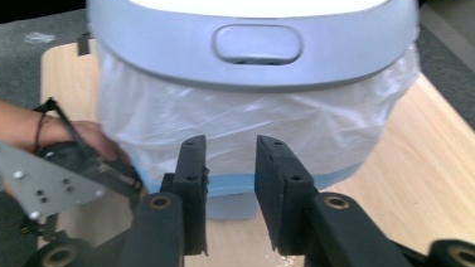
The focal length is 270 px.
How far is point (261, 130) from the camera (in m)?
0.147
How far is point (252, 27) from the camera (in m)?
0.131
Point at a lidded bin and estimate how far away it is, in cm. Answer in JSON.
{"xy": [256, 48], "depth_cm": 12.6}
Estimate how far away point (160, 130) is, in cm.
15.0
